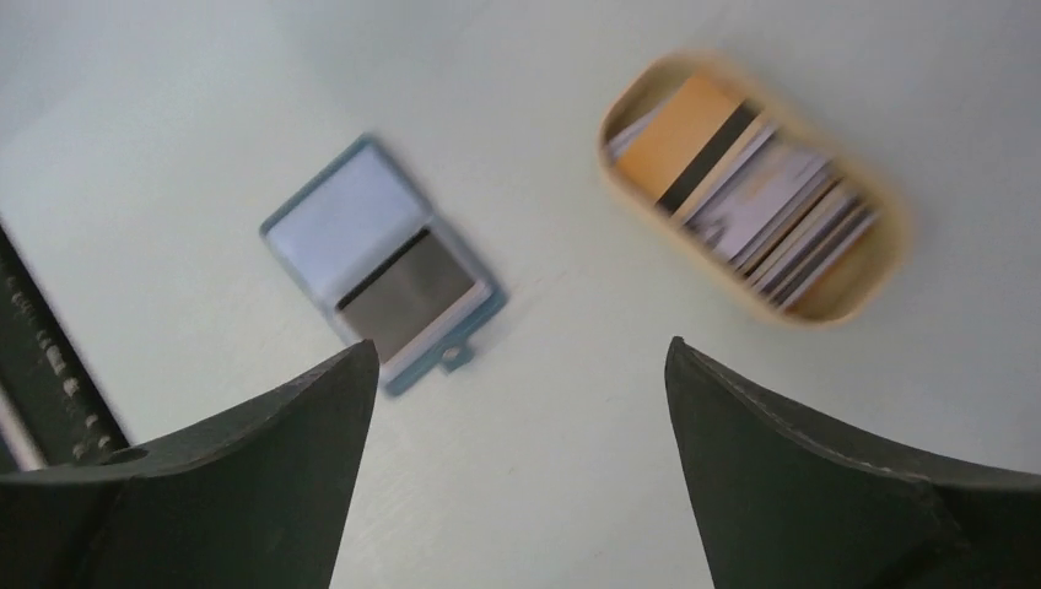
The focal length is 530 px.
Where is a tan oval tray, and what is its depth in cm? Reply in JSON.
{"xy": [843, 291], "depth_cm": 30.6}
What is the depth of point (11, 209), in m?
0.402
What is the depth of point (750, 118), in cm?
32.3
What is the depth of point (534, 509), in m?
0.341
